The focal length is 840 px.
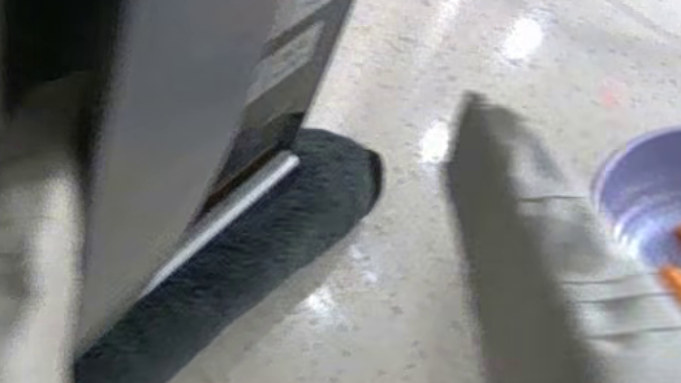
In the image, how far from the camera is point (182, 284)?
0.791ft

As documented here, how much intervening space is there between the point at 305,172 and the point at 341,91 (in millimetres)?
83

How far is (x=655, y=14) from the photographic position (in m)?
0.490

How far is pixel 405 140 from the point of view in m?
0.351

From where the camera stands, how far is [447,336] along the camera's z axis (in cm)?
28.8

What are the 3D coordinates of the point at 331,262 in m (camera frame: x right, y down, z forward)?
(-0.004, 0.024, 0.293)

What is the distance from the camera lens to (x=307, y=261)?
27.2cm

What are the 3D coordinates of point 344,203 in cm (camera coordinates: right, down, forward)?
(0.0, 0.4, 29.2)

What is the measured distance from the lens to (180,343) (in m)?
0.233

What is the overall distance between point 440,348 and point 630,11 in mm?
279

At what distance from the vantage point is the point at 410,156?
1.134ft

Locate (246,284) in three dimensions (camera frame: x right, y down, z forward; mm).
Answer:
(-29, 28, 254)

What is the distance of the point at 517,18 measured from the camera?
44.2 cm

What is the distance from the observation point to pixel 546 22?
449 mm

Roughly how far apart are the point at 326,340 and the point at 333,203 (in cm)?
4.6

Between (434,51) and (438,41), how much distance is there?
0.033 ft

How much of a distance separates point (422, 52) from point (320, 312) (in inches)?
6.48
